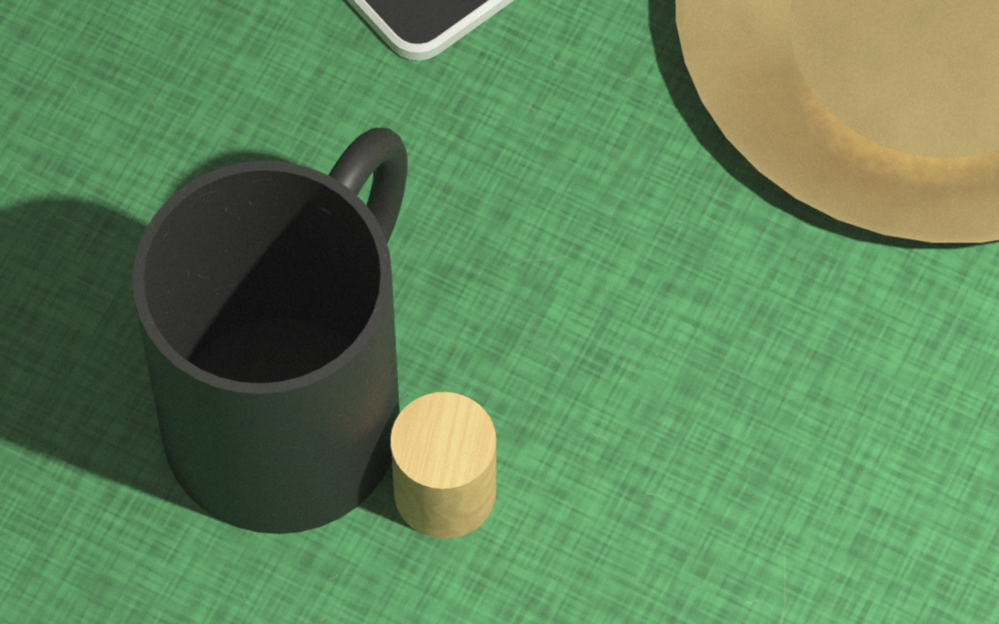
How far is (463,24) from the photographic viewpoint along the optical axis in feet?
3.95

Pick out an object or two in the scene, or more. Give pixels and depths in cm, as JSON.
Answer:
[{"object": "mug", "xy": [276, 314], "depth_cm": 116.3}]

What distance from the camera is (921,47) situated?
120.4 centimetres

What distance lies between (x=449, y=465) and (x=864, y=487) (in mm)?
126

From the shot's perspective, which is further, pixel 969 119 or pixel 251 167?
pixel 969 119

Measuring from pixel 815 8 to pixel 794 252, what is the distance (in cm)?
8.2

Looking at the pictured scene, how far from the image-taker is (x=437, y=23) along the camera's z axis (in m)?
1.20

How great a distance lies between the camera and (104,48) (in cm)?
120.9

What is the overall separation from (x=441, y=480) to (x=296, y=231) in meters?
0.08

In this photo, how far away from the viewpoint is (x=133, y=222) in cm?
118.3

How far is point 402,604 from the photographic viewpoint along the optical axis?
1131mm

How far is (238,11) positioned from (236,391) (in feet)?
0.66

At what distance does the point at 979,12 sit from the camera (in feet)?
3.97

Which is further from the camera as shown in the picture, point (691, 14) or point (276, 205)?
point (691, 14)

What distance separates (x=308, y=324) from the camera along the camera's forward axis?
1.17 m

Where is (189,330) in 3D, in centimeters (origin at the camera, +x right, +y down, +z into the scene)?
(-9.0, 0.5, 114.2)

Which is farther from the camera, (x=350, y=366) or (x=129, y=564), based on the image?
(x=129, y=564)

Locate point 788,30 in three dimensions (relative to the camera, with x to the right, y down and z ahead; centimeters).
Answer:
(8.8, -8.6, 120.7)
